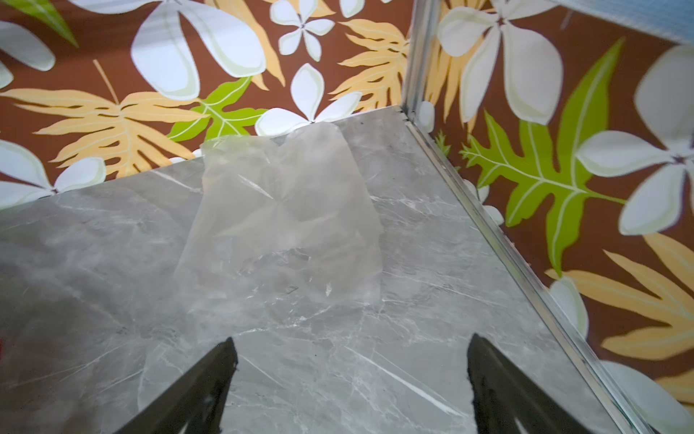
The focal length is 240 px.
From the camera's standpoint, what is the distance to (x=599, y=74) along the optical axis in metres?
0.225

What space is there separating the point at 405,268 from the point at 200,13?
1.438 feet

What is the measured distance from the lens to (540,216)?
0.327m

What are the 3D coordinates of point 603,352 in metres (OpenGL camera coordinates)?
(0.314, -0.154, -0.296)

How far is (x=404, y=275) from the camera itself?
33.0cm

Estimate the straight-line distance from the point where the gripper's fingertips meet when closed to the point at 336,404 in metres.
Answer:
0.213

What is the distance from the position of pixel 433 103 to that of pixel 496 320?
390mm

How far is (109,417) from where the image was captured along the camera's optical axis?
0.262 m

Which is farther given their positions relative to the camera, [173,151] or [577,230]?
[173,151]

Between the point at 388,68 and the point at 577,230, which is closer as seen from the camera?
the point at 577,230

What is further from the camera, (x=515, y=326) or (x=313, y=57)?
(x=313, y=57)

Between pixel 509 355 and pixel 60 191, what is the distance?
2.548ft

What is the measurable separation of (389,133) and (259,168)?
258 mm

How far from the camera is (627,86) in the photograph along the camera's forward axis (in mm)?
208

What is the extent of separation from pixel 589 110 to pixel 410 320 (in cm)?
27.6

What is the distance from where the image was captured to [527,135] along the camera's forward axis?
12.32 inches

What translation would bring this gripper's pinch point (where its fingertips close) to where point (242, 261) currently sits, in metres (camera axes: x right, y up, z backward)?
(-0.119, 0.002, -0.185)

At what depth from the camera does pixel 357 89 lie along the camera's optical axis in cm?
50.3

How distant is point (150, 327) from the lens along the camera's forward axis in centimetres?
30.9

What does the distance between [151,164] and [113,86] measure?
0.143m

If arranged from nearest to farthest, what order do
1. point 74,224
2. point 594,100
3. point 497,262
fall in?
1. point 594,100
2. point 497,262
3. point 74,224

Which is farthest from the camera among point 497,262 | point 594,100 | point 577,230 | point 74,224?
point 74,224

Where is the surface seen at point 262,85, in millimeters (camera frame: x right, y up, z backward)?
(-149, 220, -439)

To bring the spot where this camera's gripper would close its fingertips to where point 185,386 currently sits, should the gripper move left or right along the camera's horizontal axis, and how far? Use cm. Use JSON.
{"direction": "left", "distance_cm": 4.9}

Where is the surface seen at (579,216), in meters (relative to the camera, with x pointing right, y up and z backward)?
(0.267, 0.000, -0.277)

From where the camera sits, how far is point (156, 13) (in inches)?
12.93

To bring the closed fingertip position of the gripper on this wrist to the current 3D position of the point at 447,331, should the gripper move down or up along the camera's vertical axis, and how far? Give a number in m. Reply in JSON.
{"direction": "down", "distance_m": 0.077}
